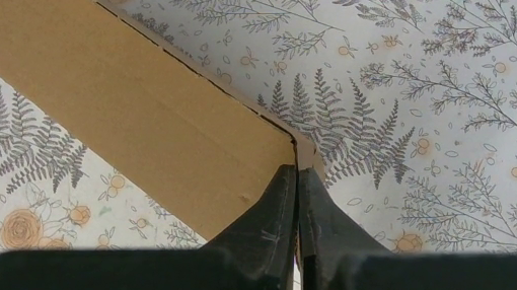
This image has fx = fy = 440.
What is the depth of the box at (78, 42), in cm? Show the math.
Real span ≈ 6.1 cm
Edges: (36, 104), (106, 3)
Span in the image = √((106 − 36)² + (104 − 3)²) = 123 px
Depth = focal length × real span / span in the image = 440 × 6.1 / 123 = 21.8 cm
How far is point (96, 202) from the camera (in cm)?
38.7
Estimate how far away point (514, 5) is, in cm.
38.3
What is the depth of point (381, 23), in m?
0.39
